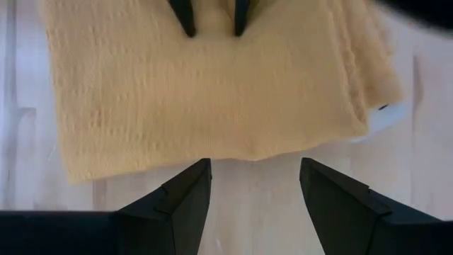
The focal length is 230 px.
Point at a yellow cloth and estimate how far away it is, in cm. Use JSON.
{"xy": [170, 98], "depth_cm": 18.6}
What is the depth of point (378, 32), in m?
0.172
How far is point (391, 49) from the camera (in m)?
0.173
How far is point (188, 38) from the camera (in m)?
0.188
